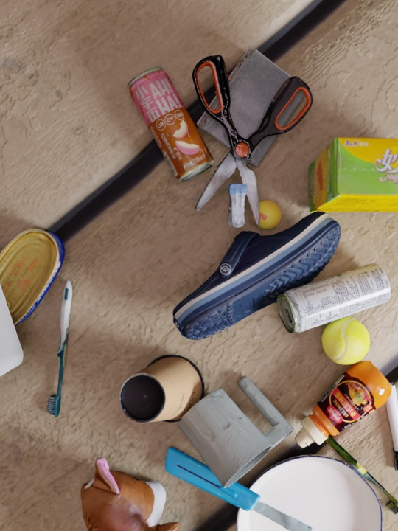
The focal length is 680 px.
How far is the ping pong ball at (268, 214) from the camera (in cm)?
92.7
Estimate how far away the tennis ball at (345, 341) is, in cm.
92.4
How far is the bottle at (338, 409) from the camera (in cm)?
92.5
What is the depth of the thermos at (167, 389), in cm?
88.5
